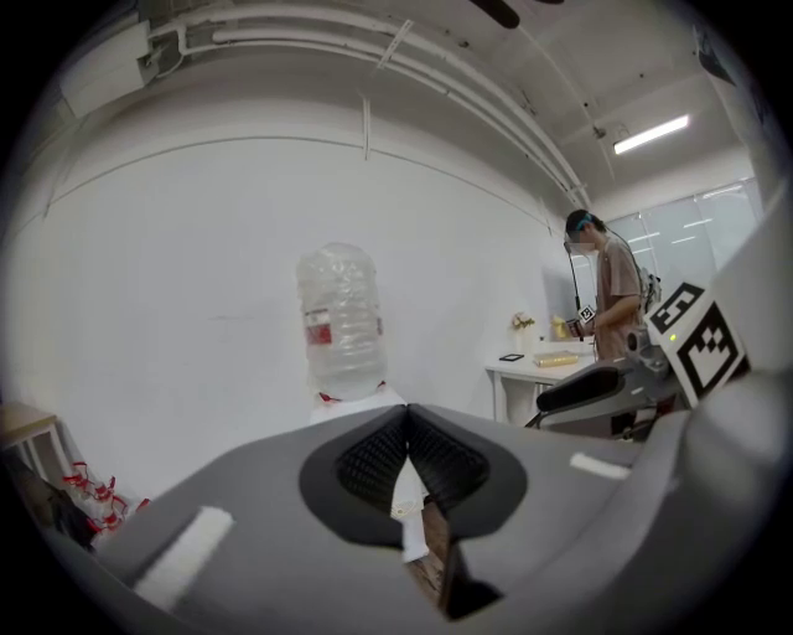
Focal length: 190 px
Could you tell me the width of the bottle, in m? Digits only.

0.237

